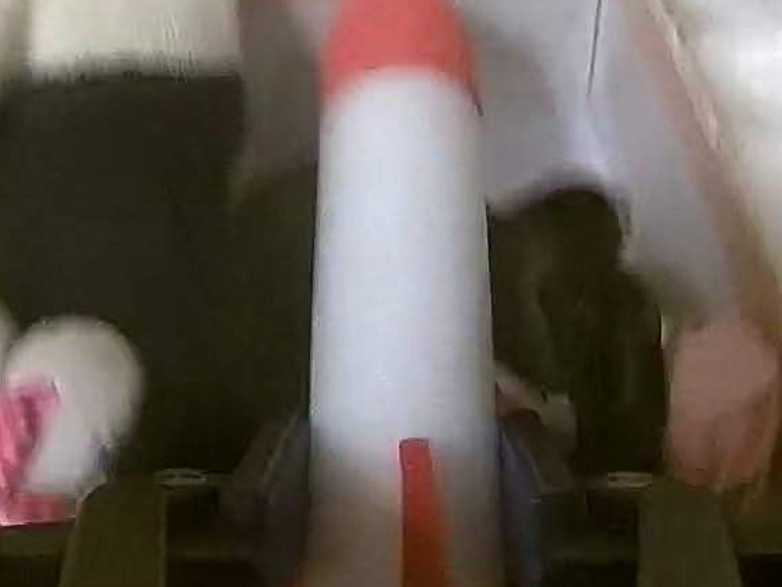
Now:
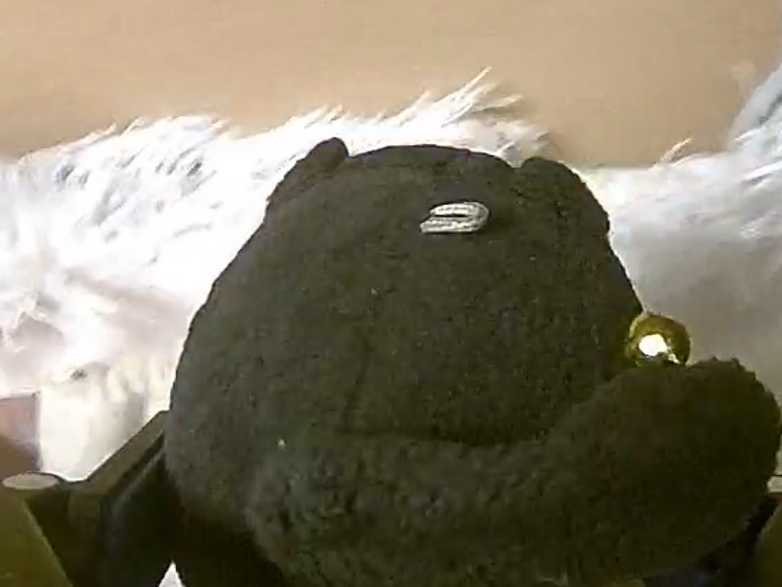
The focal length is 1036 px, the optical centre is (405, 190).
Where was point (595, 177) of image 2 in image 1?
out of view
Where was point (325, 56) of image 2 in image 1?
out of view
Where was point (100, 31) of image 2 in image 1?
out of view
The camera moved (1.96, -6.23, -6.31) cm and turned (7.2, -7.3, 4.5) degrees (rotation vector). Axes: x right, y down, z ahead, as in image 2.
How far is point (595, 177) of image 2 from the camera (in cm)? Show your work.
In image 1: out of view, so can't triangulate
Depth by eye ≈ 29.5 cm
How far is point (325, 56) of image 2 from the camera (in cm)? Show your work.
In image 1: out of view, so can't triangulate
Depth by eye ≈ 30.0 cm
